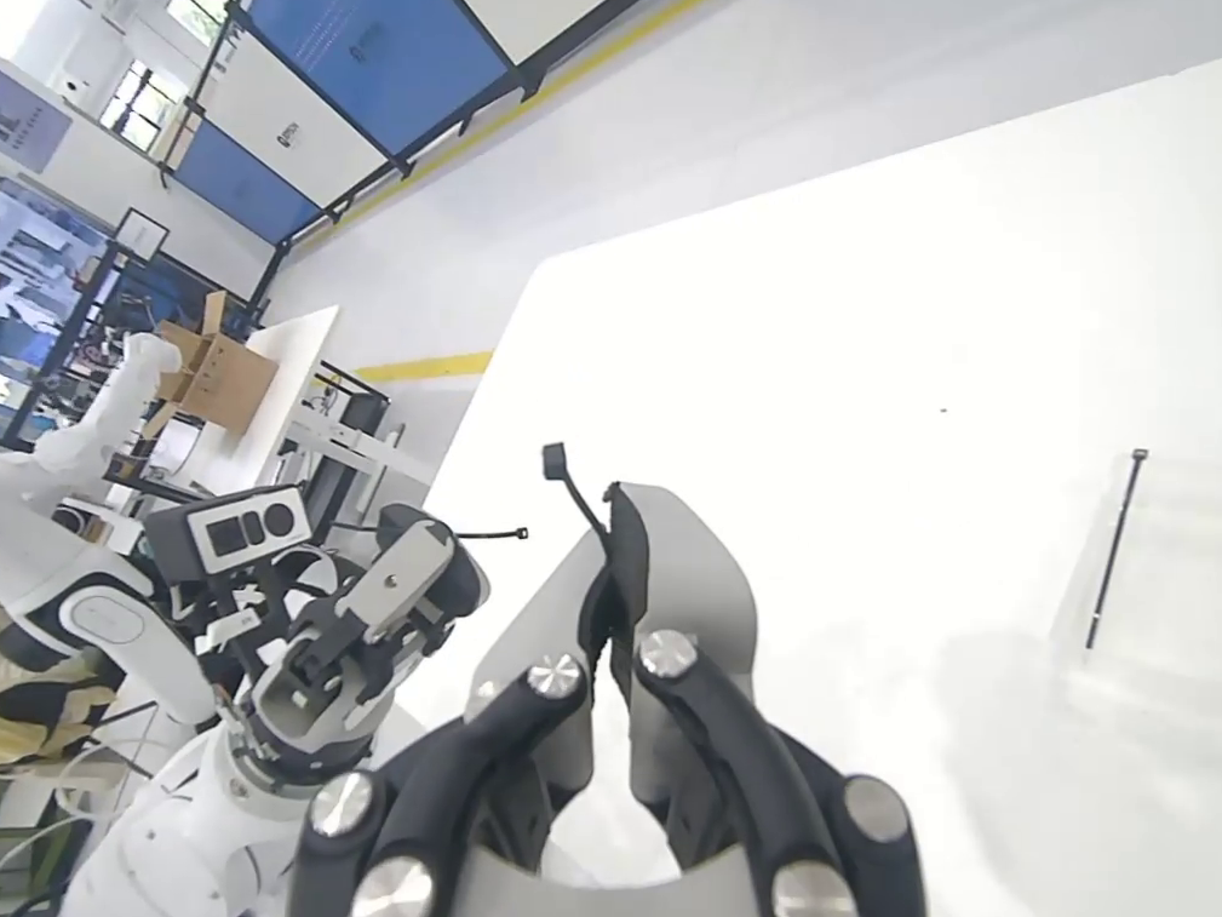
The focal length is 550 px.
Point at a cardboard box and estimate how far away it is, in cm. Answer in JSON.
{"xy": [223, 380], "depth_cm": 142.5}
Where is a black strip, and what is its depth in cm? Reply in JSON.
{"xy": [1139, 456], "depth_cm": 26.0}
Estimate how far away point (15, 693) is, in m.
2.285
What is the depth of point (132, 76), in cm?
402.7
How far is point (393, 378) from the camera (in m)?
2.524
